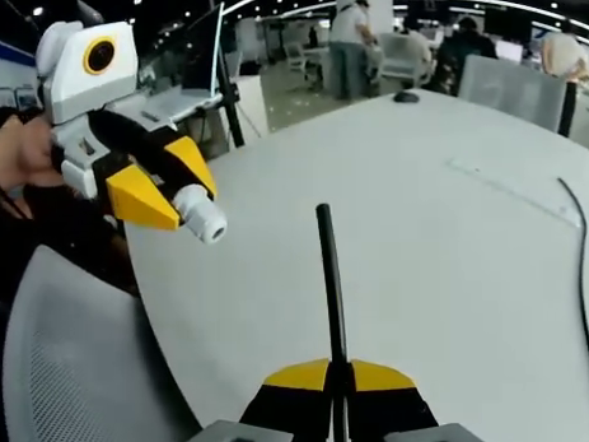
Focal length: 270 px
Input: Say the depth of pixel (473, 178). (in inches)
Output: 16.7 in
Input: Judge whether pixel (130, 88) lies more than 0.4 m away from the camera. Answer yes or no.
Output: no
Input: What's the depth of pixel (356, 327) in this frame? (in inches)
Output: 10.0 in
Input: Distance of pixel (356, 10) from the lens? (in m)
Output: 2.517 m
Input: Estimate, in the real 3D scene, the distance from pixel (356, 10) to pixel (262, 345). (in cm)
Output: 362.2 cm
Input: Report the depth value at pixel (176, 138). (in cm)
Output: 16.2 cm
